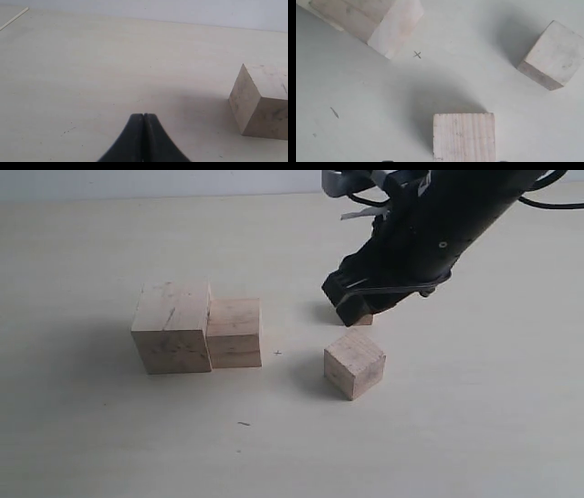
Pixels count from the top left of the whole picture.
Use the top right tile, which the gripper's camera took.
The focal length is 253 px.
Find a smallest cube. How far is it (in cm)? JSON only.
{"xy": [553, 54], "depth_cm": 20.4}
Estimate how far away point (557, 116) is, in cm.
24.0
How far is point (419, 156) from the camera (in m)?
0.258
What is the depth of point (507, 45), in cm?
24.7
